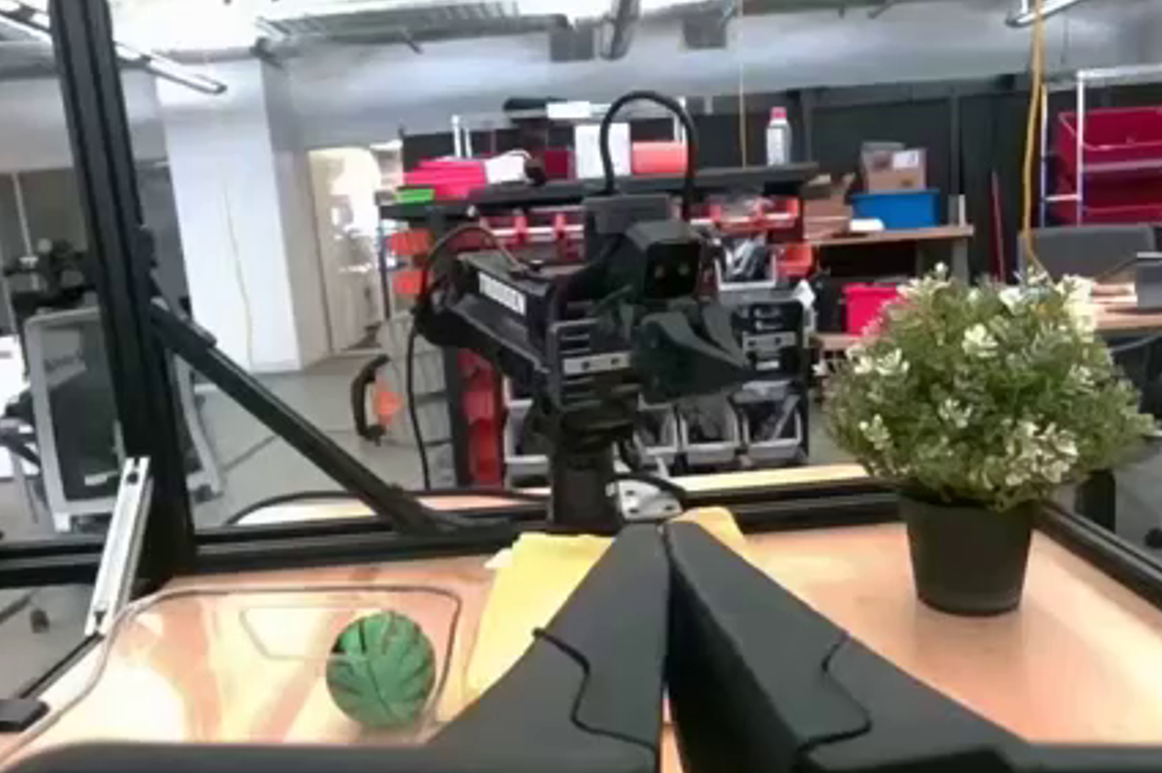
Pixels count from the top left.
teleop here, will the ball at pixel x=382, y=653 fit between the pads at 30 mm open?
nope

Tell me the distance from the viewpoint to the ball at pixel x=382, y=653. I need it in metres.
Estimated at 0.478 m.

